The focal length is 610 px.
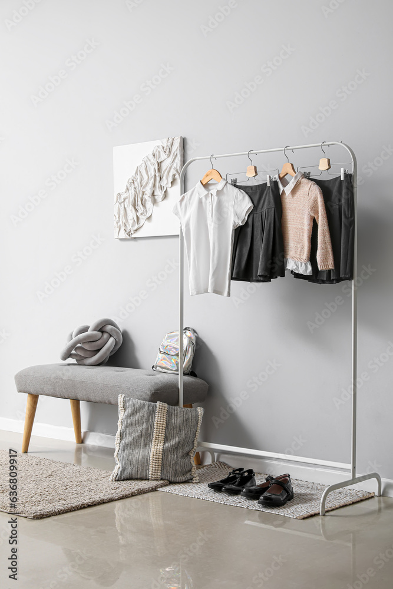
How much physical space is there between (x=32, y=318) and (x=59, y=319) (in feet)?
0.79

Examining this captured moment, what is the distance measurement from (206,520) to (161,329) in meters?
1.34

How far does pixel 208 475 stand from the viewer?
2.97m

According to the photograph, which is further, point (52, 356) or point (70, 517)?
point (52, 356)

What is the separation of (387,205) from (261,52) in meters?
1.04

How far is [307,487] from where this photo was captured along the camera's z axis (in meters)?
2.77

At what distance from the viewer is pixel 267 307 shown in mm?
3070

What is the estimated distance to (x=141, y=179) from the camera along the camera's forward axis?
3512 millimetres

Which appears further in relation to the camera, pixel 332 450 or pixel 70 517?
pixel 332 450

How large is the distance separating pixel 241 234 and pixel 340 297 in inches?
21.9

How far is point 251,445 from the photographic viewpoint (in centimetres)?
312

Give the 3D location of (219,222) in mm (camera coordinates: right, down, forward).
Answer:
(106, -330, 2811)

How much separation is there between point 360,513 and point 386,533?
239 millimetres

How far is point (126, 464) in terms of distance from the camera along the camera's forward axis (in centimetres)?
284

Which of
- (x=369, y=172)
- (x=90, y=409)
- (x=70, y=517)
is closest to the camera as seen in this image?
(x=70, y=517)

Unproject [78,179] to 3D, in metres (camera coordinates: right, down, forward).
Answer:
(-0.74, -0.72, 3.82)

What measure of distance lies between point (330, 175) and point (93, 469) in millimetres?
1842

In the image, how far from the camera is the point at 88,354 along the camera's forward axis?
3.51m

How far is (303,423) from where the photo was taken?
2953 millimetres

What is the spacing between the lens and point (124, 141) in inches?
142

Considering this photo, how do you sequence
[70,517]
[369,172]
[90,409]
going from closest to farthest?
[70,517] < [369,172] < [90,409]

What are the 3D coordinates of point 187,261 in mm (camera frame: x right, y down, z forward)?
(-53, -183, 3416)

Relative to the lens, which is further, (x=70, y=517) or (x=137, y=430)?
(x=137, y=430)
